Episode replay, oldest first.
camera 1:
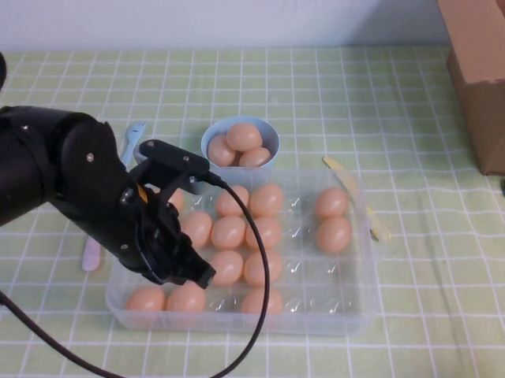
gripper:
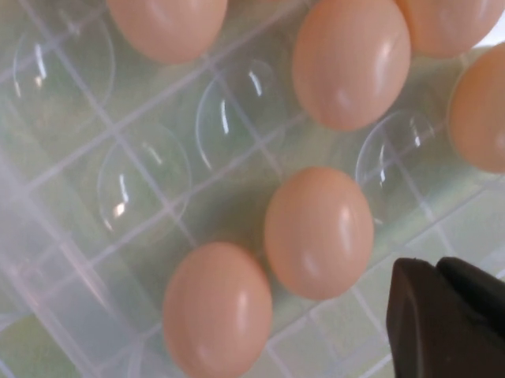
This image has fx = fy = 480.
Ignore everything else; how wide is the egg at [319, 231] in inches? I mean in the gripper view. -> Probably around 1.6 in.
